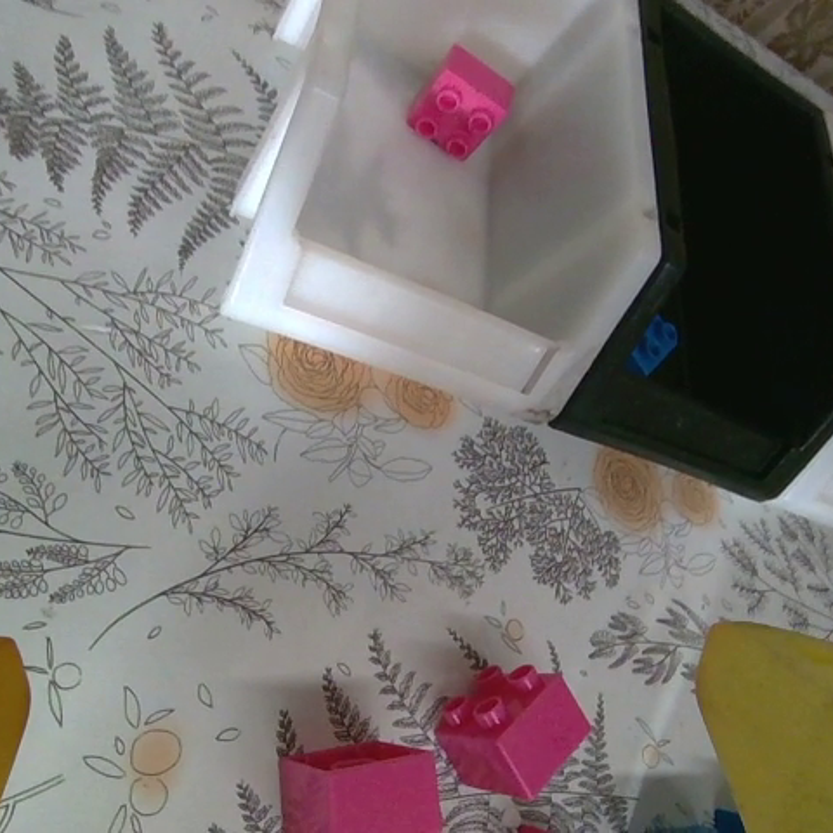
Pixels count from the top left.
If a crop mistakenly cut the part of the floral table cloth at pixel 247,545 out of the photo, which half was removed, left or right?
Left
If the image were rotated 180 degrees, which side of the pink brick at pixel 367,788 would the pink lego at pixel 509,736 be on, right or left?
Left
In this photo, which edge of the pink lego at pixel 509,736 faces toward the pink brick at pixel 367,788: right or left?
Left
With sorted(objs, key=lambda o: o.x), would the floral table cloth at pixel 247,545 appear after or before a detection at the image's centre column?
Before
